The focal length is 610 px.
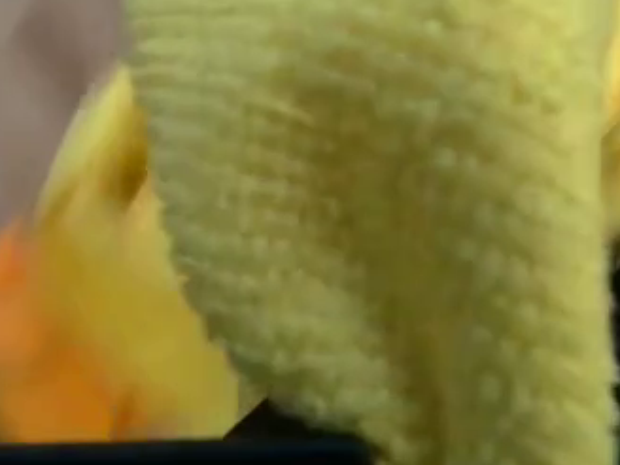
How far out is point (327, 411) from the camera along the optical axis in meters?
0.07

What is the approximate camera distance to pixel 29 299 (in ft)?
1.12

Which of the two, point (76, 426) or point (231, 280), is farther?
point (76, 426)

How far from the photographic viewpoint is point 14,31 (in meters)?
0.35

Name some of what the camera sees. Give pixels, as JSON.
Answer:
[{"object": "yellow towel", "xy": [386, 189]}]

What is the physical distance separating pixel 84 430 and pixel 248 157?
31.2 cm

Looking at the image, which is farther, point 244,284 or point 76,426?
point 76,426

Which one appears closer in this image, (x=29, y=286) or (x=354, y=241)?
(x=354, y=241)

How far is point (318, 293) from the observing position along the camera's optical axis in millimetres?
73

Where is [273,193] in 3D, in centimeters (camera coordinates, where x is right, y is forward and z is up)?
(-0.4, 7.5, 0.5)

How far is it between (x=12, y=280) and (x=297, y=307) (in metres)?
0.32

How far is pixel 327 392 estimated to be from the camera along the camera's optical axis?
0.07 m

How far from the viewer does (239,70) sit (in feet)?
0.25

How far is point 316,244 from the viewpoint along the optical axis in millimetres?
74

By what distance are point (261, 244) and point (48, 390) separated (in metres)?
0.31

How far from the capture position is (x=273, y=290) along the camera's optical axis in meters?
0.07

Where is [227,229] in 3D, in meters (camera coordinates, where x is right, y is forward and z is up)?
(-0.010, 0.076, 0.000)
